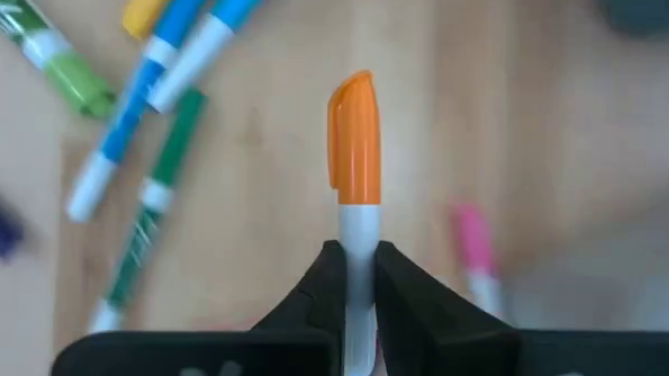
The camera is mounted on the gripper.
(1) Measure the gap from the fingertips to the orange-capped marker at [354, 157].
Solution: 3.0 centimetres
